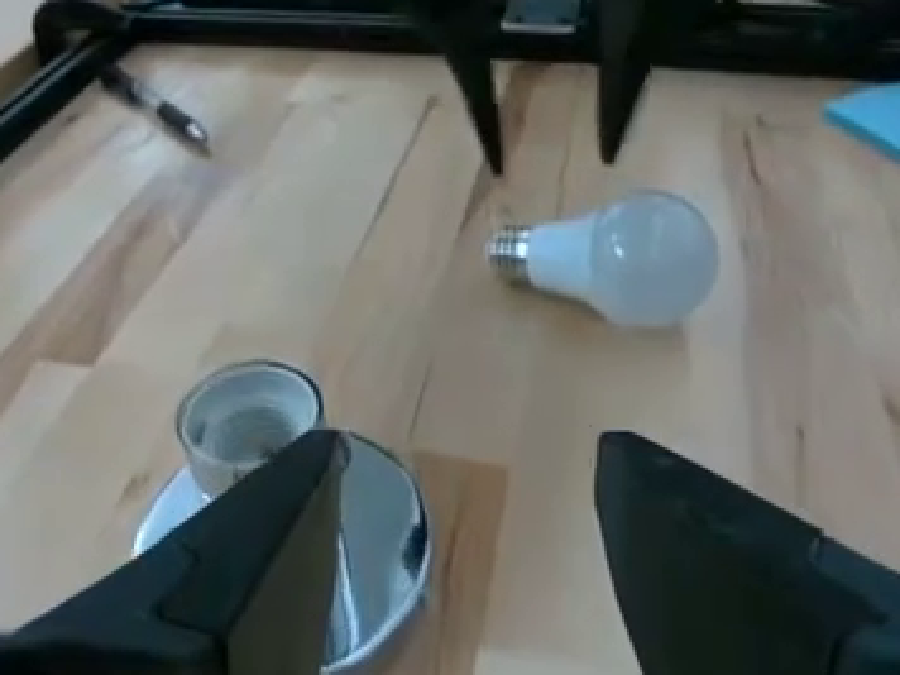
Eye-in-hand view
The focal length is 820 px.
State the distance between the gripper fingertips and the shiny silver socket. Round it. roughly 12 cm
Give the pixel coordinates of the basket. not visible
